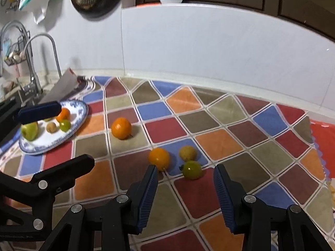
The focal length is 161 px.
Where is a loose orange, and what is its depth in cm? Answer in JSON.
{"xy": [121, 128], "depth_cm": 26.9}
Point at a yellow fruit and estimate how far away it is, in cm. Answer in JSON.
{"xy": [187, 153], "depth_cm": 24.2}
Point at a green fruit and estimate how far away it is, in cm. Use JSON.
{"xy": [192, 170], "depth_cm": 21.6}
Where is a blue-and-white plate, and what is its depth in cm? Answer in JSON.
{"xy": [78, 120], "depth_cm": 30.7}
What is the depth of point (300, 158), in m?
0.259
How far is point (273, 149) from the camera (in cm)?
28.2
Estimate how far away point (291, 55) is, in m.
0.294
